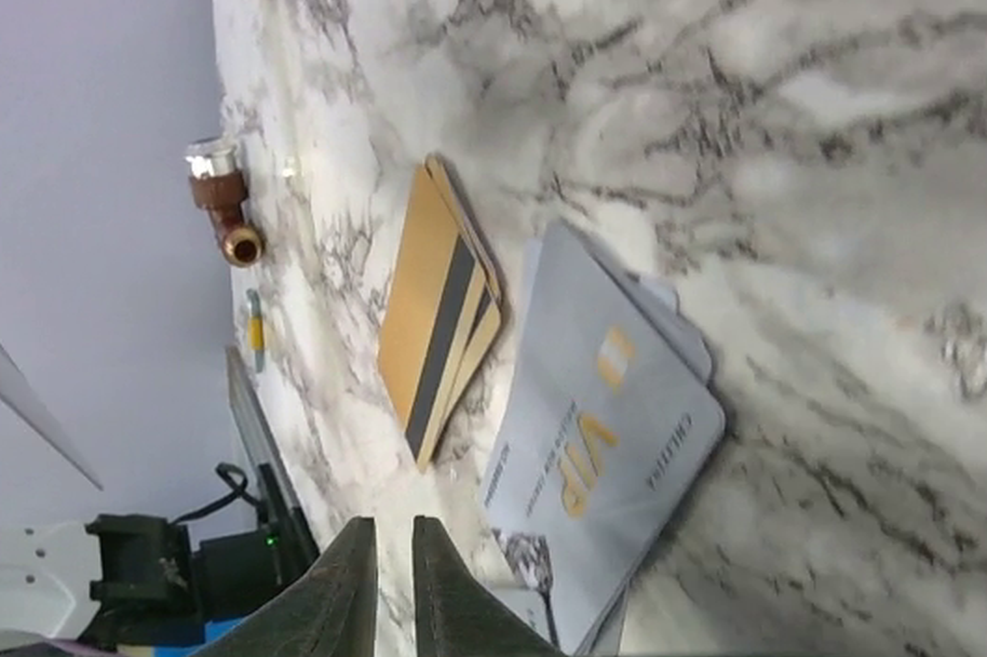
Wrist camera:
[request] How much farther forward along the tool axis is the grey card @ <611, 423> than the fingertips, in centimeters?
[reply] Roughly 1.2 cm.
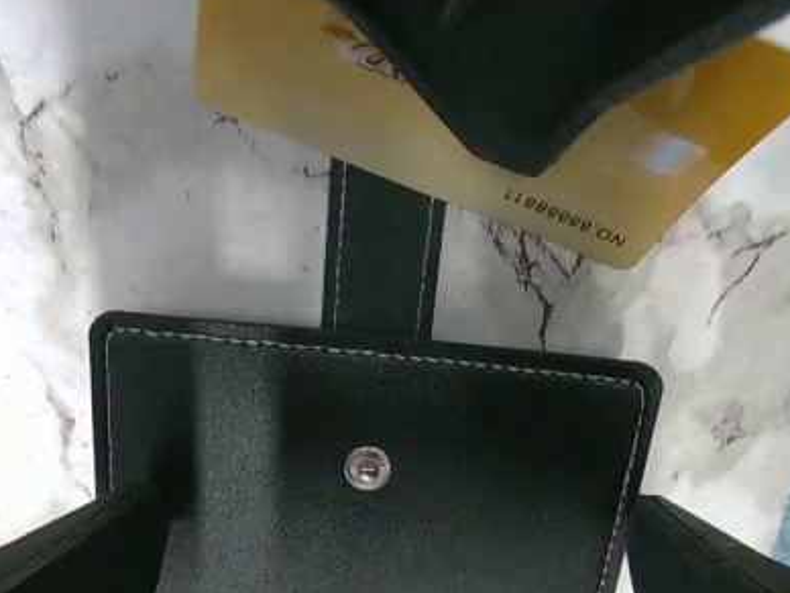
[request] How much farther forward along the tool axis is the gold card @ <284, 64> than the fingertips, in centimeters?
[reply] Roughly 4.0 cm.
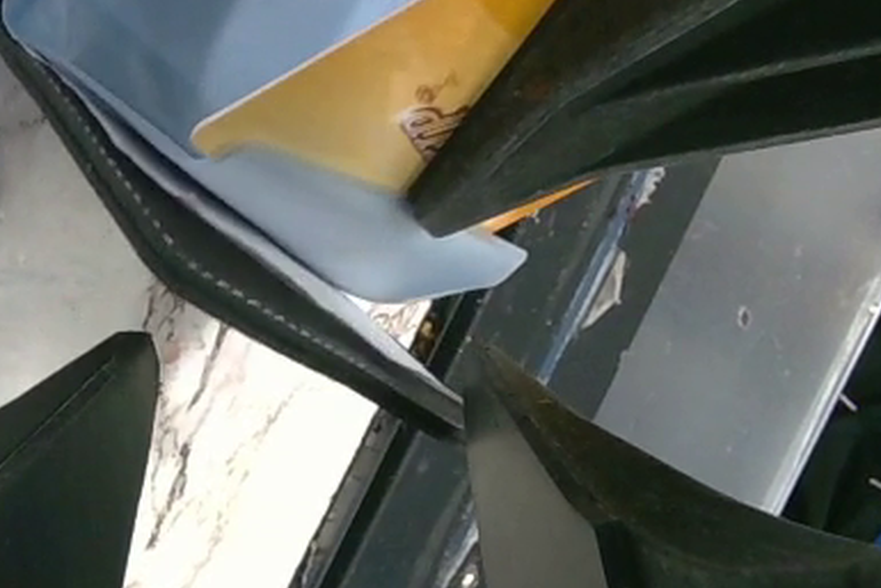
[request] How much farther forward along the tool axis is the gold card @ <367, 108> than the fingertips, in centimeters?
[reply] Roughly 0.7 cm.
